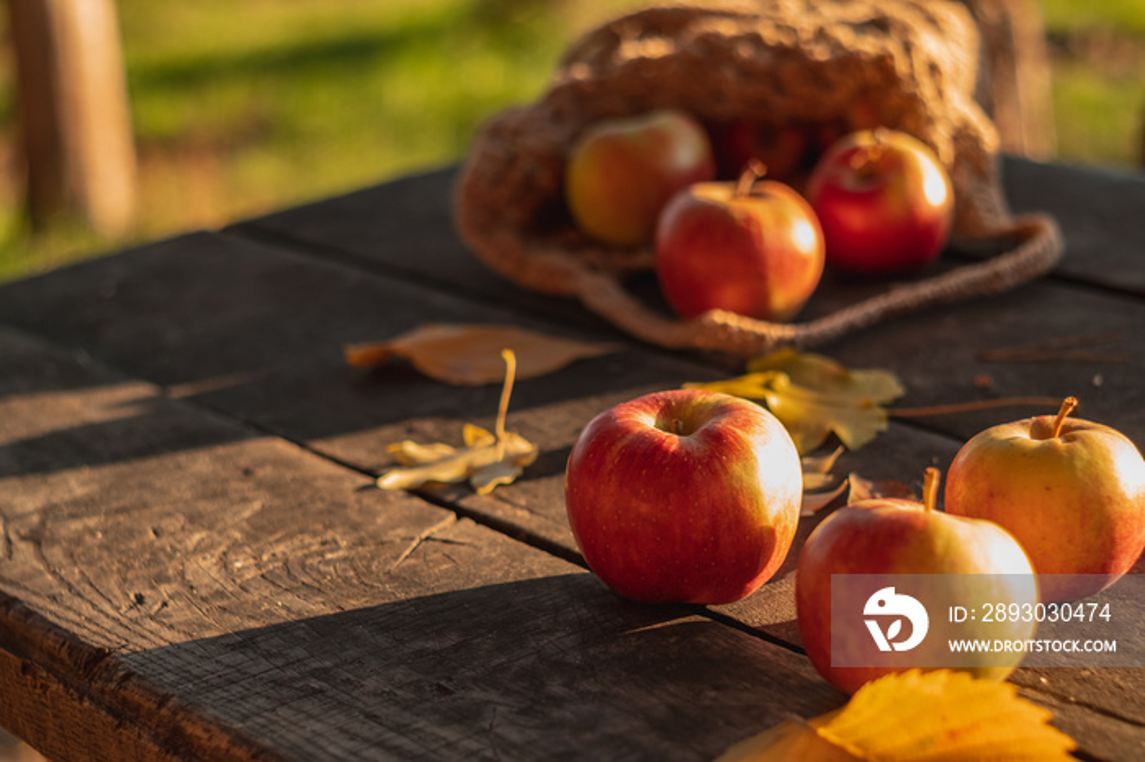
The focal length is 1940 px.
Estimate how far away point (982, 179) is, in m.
0.995
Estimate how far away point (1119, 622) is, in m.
0.620
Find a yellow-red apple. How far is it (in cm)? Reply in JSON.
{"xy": [684, 496], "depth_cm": 61.7}
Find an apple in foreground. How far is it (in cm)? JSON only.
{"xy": [915, 563], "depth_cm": 56.3}
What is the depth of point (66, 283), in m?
0.999
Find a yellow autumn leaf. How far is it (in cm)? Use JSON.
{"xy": [475, 350], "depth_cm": 87.1}
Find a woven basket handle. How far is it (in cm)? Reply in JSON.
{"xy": [838, 322], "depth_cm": 86.7}
